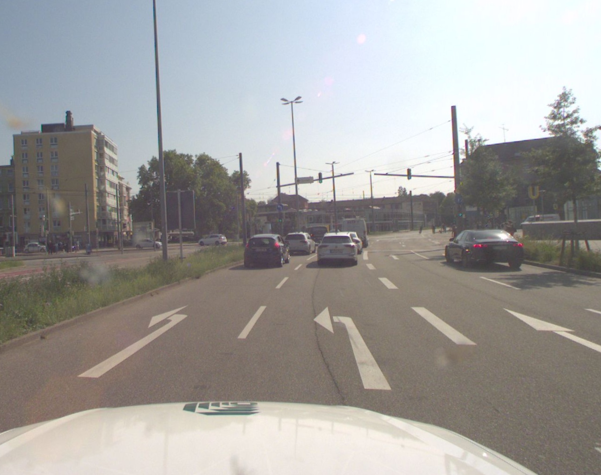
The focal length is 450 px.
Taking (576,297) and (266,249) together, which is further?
(266,249)

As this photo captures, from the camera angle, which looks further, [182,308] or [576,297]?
[576,297]

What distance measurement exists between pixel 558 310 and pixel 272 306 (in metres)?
5.17

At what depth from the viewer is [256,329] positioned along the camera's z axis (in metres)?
7.10

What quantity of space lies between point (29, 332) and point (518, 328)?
24.2 feet

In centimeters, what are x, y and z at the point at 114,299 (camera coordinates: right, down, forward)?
(-405, 133, 925)

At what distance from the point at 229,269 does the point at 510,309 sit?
37.1 ft

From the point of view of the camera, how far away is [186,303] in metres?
9.69

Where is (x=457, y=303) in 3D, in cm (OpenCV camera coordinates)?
(303, 131, 1001)

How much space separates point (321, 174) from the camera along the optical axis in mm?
37924

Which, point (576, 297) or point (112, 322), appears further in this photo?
point (576, 297)

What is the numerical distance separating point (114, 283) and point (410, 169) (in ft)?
102

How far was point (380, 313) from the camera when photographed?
28.9 ft

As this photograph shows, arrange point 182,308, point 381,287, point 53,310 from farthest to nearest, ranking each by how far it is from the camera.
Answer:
point 381,287
point 182,308
point 53,310

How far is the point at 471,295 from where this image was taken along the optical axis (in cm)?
1116

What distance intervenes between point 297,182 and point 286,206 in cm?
212

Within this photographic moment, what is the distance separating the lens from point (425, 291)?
11913mm

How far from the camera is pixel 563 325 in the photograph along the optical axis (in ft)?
25.9

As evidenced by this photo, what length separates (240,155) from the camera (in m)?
32.1

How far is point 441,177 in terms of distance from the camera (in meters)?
37.9

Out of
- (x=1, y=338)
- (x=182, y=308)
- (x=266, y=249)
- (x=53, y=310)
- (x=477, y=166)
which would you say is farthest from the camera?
(x=477, y=166)

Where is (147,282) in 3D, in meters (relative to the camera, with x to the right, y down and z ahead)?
(-3.99, 1.15, 11.21)

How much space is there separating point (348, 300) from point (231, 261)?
11.7 meters
